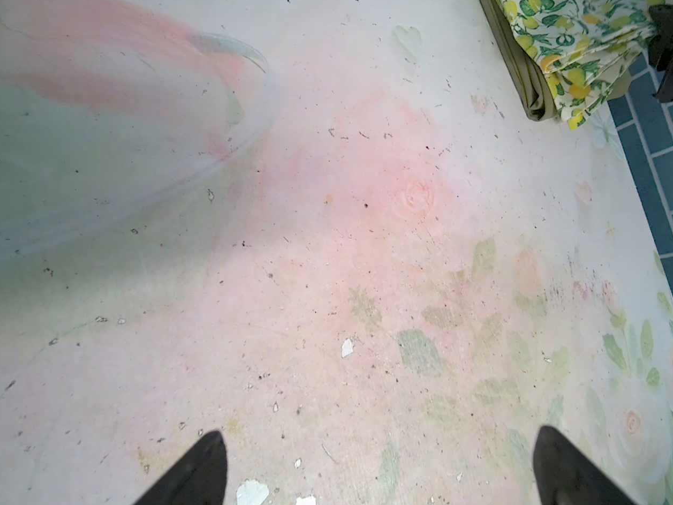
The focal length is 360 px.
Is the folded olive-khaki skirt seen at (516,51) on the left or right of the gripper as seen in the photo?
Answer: right
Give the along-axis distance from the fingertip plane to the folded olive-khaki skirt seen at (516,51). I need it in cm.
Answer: 40.9
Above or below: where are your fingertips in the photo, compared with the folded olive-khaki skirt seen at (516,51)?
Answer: below
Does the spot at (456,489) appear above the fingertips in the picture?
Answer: no
